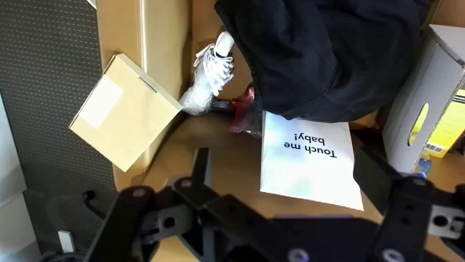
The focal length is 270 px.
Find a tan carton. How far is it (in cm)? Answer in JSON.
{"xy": [125, 112], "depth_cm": 56.3}
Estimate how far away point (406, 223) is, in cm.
8.4
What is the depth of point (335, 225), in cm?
9.3
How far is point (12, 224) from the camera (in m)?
1.764
